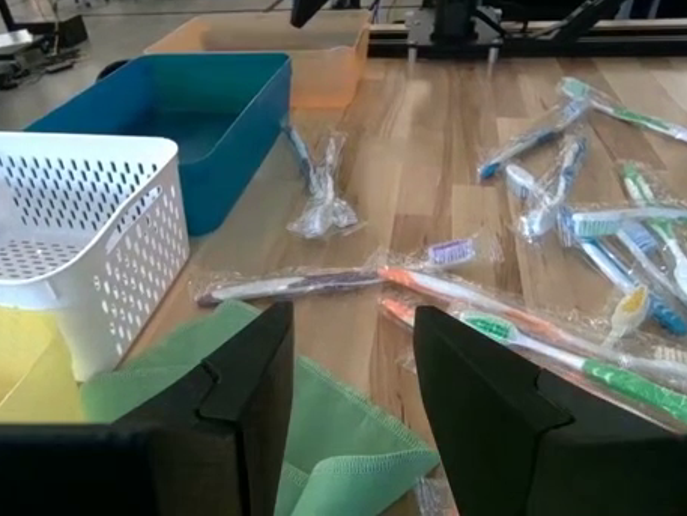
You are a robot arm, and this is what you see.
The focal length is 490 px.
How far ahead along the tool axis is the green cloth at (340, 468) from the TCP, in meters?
0.06 m
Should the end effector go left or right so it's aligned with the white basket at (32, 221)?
Left
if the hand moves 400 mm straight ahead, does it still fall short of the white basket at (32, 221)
No
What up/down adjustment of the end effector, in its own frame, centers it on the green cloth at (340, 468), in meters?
Down 0.09 m
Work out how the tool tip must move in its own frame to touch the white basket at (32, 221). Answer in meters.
Left 0.24 m / down 0.06 m / forward 0.28 m
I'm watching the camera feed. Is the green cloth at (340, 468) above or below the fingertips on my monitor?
Below
